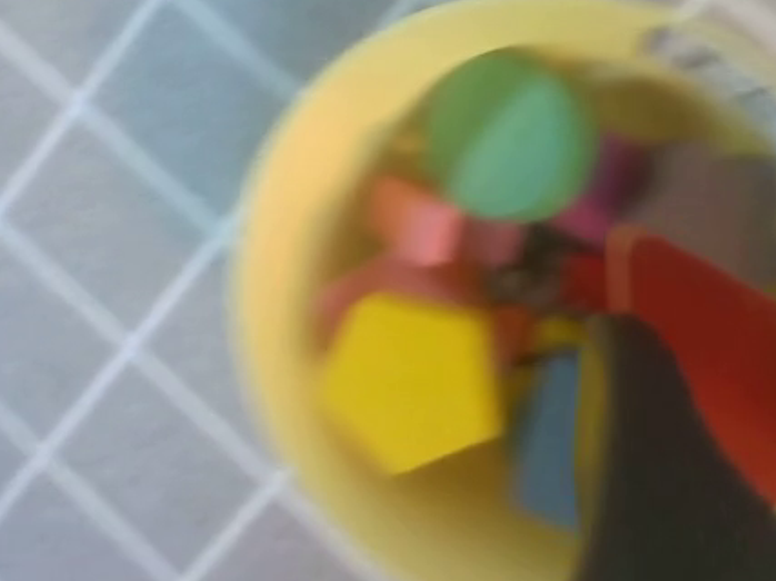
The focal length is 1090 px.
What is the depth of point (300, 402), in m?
0.22
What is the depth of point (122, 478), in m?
0.27
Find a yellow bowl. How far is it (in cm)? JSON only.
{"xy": [440, 525], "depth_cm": 21.8}
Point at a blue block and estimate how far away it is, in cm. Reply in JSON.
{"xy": [544, 434], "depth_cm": 20.9}
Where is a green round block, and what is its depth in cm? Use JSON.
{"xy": [513, 138], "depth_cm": 21.2}
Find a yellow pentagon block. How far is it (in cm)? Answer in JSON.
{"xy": [407, 376], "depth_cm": 21.2}
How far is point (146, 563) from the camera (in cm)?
27.3
